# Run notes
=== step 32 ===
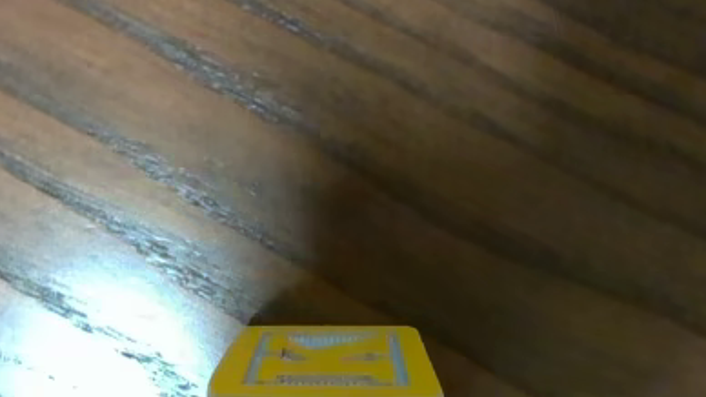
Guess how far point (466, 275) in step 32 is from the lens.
10.4 centimeters.

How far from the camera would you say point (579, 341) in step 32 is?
10.6 centimeters.

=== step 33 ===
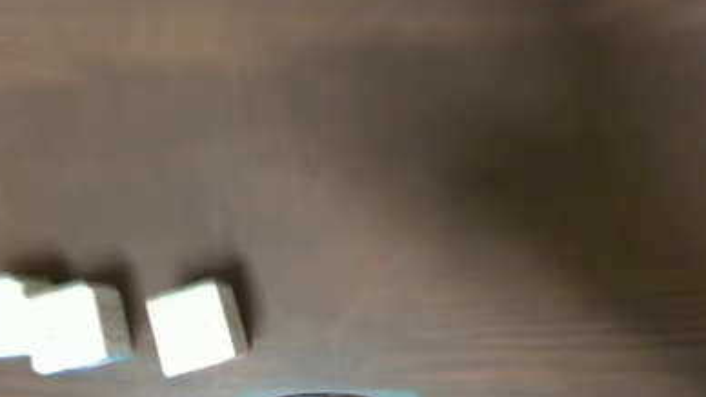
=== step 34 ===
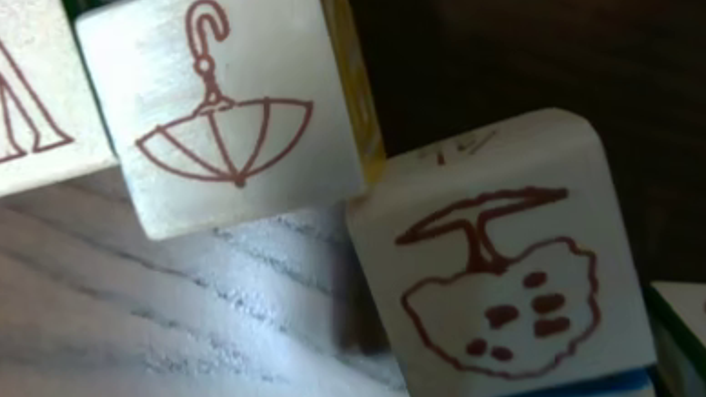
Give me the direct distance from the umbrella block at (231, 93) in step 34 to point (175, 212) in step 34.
1.7 centimeters.

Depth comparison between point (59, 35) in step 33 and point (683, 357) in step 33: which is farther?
Point (59, 35) in step 33.

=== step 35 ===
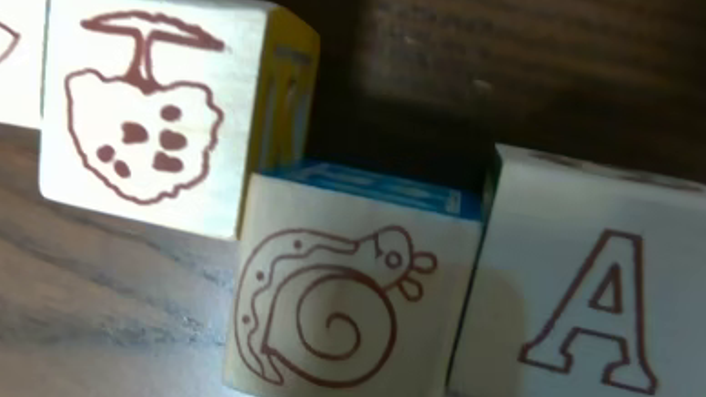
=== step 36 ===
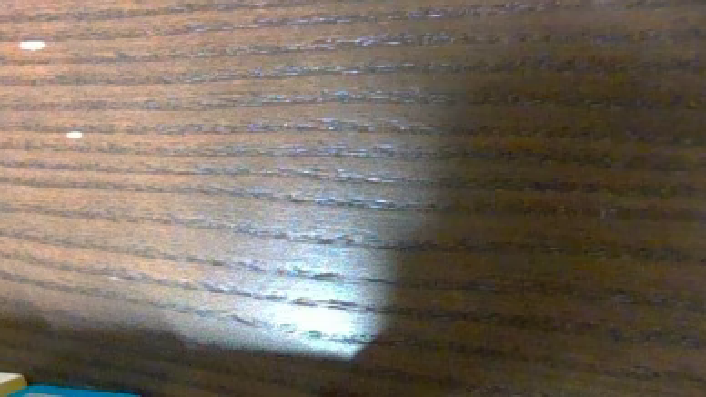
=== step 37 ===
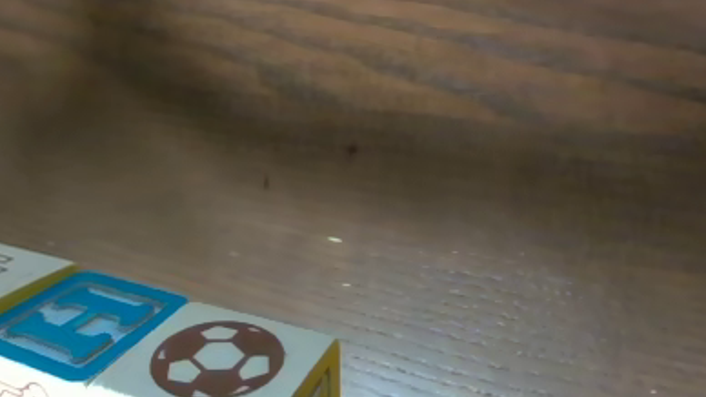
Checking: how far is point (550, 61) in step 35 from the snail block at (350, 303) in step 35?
5.1 centimeters.

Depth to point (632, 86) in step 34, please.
9.3 centimeters.

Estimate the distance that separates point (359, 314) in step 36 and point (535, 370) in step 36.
2.7 centimeters.

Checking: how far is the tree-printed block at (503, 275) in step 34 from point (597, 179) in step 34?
1.5 centimeters.

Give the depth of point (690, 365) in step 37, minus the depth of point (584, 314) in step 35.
11.5 centimeters.

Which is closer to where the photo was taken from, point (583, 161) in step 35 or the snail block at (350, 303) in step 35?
The snail block at (350, 303) in step 35.

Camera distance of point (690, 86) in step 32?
10.3 centimeters.

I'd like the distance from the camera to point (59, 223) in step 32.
9.9 centimeters.

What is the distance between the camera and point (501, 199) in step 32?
10.3 centimeters.

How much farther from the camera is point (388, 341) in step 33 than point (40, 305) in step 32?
15.3 centimeters.

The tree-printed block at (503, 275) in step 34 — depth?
7.2 centimeters.

